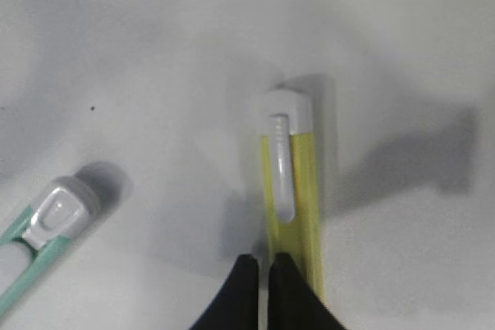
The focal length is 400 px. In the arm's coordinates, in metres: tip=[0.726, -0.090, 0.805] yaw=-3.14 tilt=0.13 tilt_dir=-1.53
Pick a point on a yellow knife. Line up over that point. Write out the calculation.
Yellow knife: at (293, 198)
Going straight down, the gripper lands at: (259, 253)
Gap right in the image ≈ 0.010 m
Gap up in the image ≈ 0.020 m
Image right, in the arm's axes = (cos(yaw), sin(yaw)) = (cos(-3.14), sin(-3.14)) = (-1.000, -0.002)
Image up, in the arm's axes = (-sin(yaw), cos(yaw)) = (0.002, -1.000)
Move = gap right · image right + gap up · image up = 0.010 · (-1.000, -0.002) + 0.020 · (0.002, -1.000) = (-0.010, -0.020) m
Goal = tip + move = (0.726, -0.090) + (-0.010, -0.020) = (0.716, -0.110) m
Length of the move = √((-0.010)² + (-0.020)²) = 0.022 m
Lined up to begin with (within 0.02 m)? 0.022 ≥ 0.02, so no
